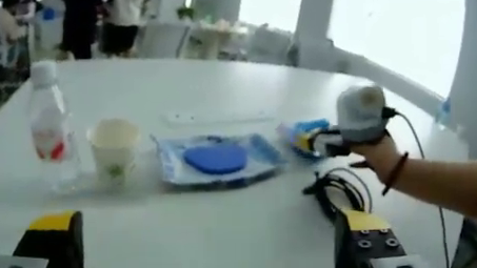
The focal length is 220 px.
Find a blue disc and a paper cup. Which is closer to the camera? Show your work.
Blue disc: pixel (220, 159), depth ~ 35.8 cm
Paper cup: pixel (112, 138), depth ~ 28.8 cm
Comparison: 28.8 < 35.8
Answer: paper cup
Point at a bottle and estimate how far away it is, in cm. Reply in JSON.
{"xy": [56, 150], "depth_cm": 21.4}
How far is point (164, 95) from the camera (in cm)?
59.9
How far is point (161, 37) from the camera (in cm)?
154.3
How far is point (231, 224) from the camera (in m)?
0.26
